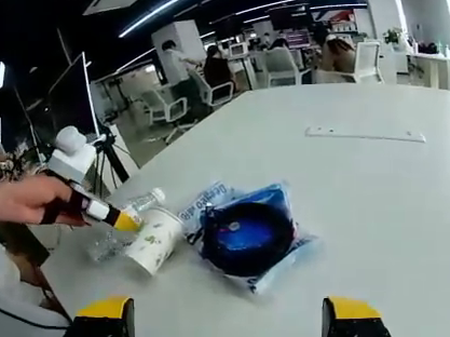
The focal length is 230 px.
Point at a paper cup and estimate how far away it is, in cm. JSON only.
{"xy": [158, 238], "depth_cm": 28.6}
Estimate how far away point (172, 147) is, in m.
0.71
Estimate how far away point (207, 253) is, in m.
0.27
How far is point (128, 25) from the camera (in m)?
3.82
